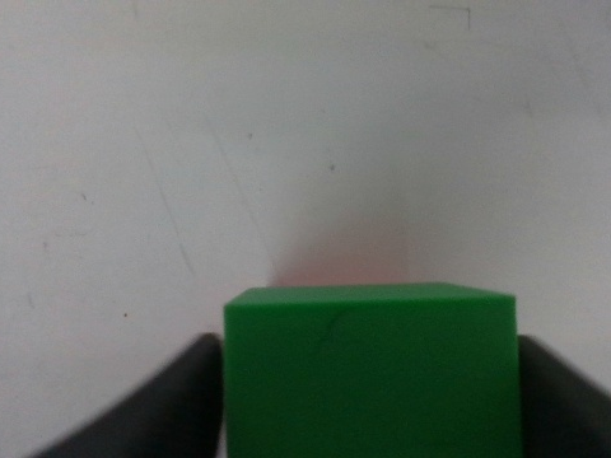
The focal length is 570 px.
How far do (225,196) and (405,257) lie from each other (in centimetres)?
6.5

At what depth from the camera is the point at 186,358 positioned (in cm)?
10.5

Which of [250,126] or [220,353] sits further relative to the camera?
[250,126]

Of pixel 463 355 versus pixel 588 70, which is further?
pixel 588 70

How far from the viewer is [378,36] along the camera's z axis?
0.199 metres

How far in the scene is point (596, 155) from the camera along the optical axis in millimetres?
202

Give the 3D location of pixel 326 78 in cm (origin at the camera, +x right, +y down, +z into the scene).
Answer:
(0.7, -5.2, 19.9)

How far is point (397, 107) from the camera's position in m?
0.199

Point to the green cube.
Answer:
(369, 370)

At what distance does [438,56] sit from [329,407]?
14.1 centimetres

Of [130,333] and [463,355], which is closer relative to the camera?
[463,355]

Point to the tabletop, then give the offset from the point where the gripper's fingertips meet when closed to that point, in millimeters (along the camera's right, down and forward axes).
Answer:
(113,167), offset (-75, -52, 77)

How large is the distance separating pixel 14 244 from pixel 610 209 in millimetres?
204

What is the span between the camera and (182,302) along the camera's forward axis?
196 mm

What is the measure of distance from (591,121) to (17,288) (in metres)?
0.204

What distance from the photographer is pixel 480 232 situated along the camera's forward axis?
0.655ft

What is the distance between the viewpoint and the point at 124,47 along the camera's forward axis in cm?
19.6

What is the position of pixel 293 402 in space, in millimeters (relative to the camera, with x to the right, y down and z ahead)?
(-2, 31, 102)

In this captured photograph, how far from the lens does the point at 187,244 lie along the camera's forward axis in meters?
0.196
